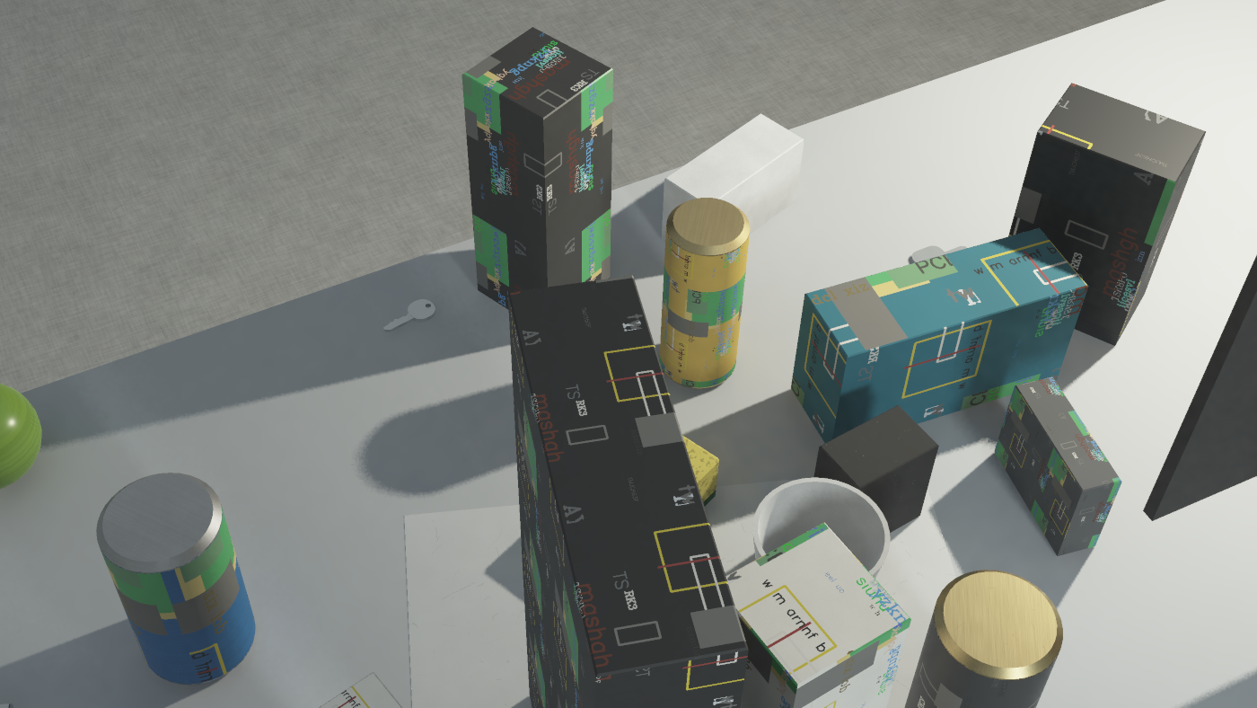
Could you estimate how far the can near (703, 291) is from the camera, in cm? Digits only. 98.4
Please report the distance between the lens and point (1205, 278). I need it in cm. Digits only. 114.0
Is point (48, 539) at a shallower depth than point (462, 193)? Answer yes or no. Yes.
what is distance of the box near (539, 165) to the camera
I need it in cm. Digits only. 97.6
